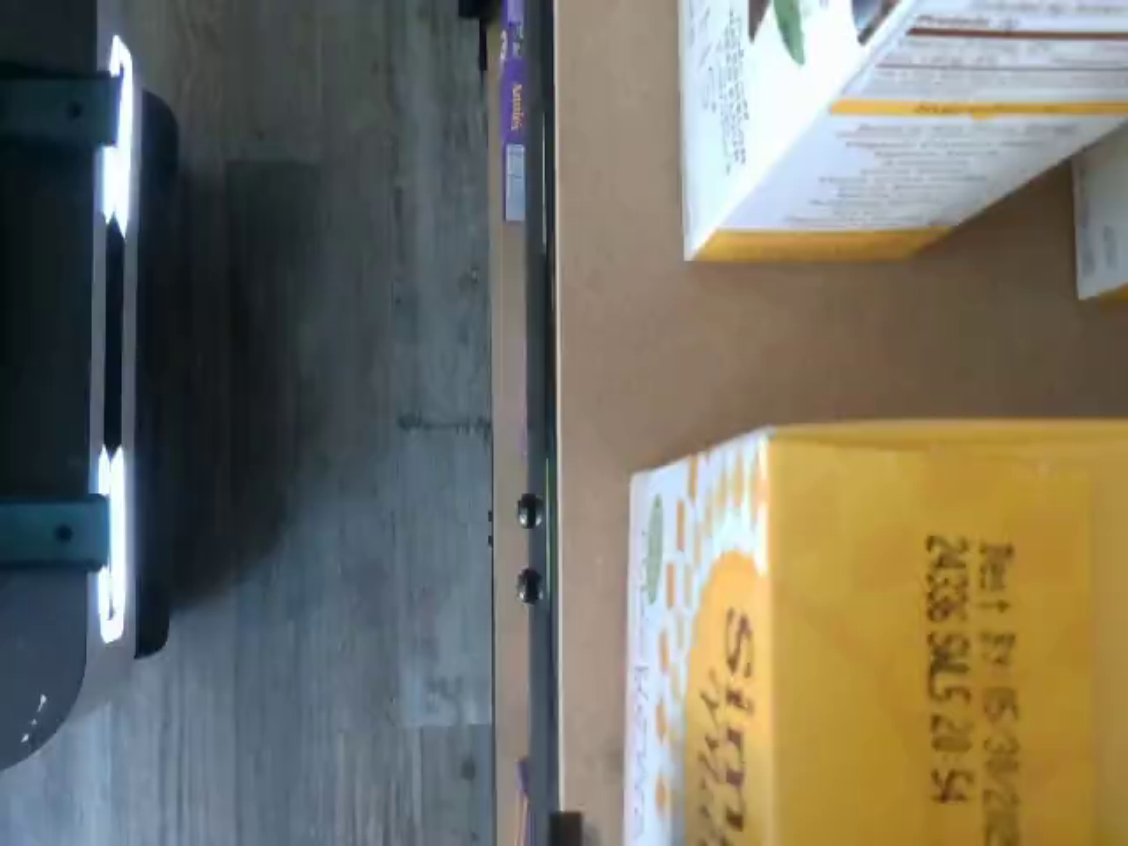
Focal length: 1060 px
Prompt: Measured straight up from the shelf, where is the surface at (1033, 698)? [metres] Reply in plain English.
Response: Relative to the shelf, the height of the surface at (1033, 698) is 0.13 metres.

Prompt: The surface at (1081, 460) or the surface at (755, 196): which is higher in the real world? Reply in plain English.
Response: The one that's higher is the surface at (1081, 460).

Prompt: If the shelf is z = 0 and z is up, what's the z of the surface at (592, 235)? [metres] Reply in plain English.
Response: The surface at (592, 235) is 0.00 metres above the shelf.

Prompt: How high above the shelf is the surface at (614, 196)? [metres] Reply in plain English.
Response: Relative to the shelf, the height of the surface at (614, 196) is 0.00 metres.

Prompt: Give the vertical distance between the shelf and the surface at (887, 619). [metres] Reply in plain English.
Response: Measured up from the shelf, the surface at (887, 619) is at 0.13 metres.

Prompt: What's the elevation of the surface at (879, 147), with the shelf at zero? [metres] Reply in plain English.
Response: Relative to the shelf, the height of the surface at (879, 147) is 0.08 metres.

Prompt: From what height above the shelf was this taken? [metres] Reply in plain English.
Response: The camera is 0.24 metres above the shelf.

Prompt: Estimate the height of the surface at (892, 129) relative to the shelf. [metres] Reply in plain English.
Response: Relative to the shelf, the height of the surface at (892, 129) is 0.09 metres.

